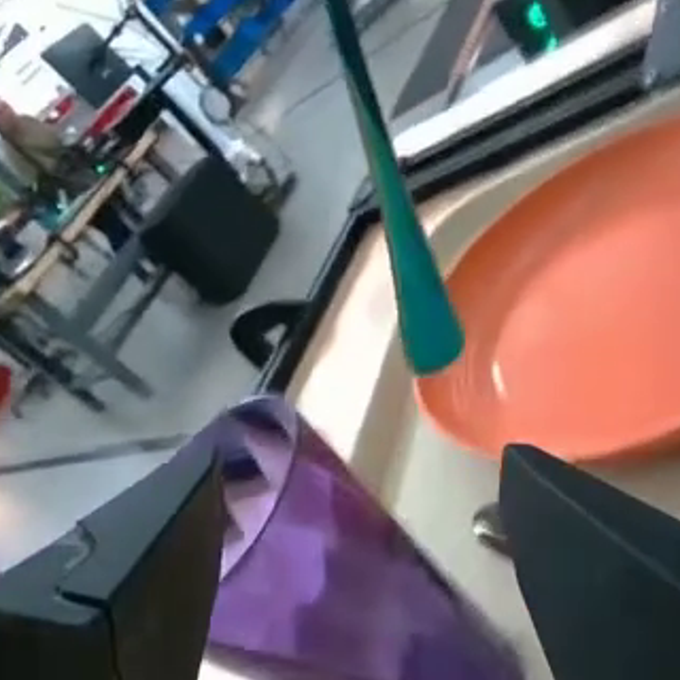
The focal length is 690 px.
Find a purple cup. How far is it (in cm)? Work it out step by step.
Pixel: (343, 625)
Endpoints: (252, 677), (406, 538)
Apparent size = √((406 - 252)² + (677 - 538)²) = 207 px
Physical size ≈ 7.2 cm
Depth = focal length × physical size / apparent size = 690 × 7.2 / 207 = 24.0 cm
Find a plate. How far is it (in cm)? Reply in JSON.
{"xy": [659, 281], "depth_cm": 37.5}
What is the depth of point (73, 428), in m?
4.002
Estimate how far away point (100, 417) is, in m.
3.785
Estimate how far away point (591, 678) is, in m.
0.079
